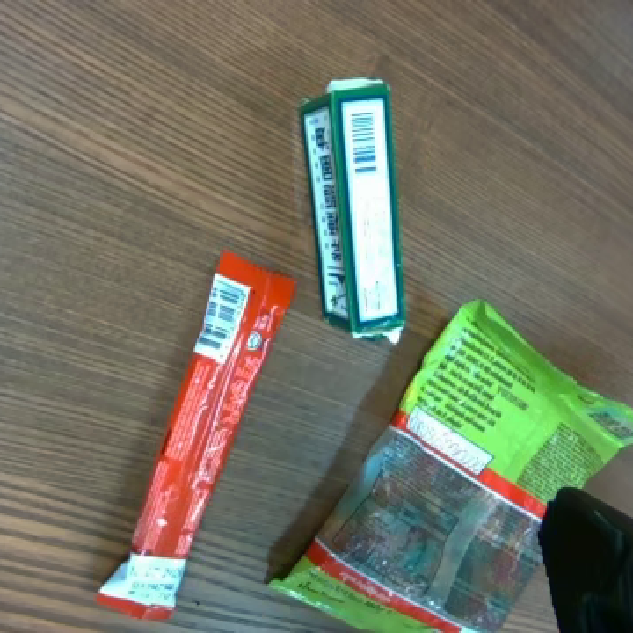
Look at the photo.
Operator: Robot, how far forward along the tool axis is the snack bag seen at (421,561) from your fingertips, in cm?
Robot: 12.2 centimetres ahead.
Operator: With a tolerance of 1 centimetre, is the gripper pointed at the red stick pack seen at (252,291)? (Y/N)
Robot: N
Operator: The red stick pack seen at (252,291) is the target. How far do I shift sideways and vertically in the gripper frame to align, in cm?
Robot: Shift 0.5 centimetres to the left and 2.3 centimetres down.
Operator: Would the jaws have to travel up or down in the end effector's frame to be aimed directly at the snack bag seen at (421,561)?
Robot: For pointing at the snack bag seen at (421,561), the required vertical shift in the gripper's own frame is down.
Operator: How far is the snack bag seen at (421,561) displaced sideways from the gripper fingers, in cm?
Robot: Roughly 7.5 centimetres to the right.
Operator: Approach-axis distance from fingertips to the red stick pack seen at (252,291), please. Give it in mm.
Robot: Approximately 148 millimetres.
